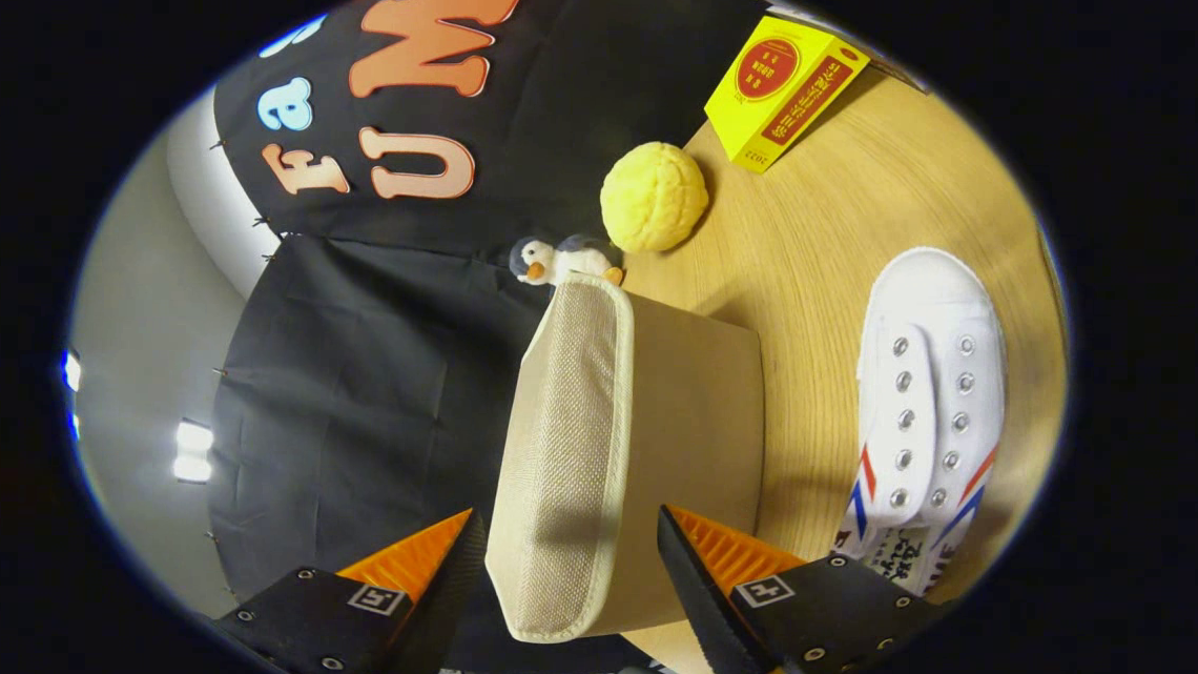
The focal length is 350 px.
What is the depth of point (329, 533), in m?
0.80
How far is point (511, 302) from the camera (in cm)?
105.2
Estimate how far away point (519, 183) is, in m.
0.69
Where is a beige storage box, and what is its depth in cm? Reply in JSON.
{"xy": [585, 483], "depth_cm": 15.4}
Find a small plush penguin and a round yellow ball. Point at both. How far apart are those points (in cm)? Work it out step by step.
Small plush penguin: at (539, 262), depth ≈ 58.3 cm
Round yellow ball: at (652, 197), depth ≈ 35.2 cm
Offset across the image ≈ 15.1 cm
Depth offset = 58.3 - 35.2 = 23.1 cm
Distance = sqrt(offset across the image^2 + depth offset^2) = sqrt(15.1^2 + 23.1^2) = 27.6 cm
